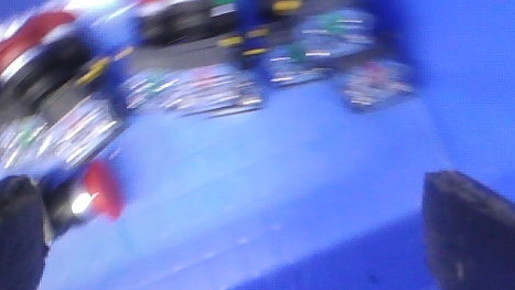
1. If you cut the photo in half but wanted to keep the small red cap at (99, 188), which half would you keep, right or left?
left
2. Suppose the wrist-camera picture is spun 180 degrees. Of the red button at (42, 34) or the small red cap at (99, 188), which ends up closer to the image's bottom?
the red button
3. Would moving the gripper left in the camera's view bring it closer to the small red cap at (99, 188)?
yes
